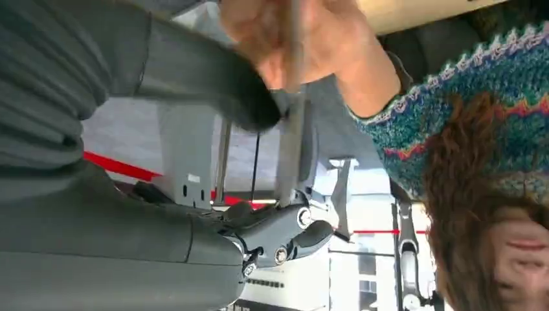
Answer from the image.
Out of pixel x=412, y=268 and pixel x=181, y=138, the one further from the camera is pixel x=412, y=268.
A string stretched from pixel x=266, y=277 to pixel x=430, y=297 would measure 2.99 metres.
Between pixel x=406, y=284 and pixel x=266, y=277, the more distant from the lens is pixel x=266, y=277.
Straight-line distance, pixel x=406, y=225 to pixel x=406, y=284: 0.32 metres.
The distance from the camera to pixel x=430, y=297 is 1.49 metres.
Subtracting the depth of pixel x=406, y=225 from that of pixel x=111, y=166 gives -0.52 metres.
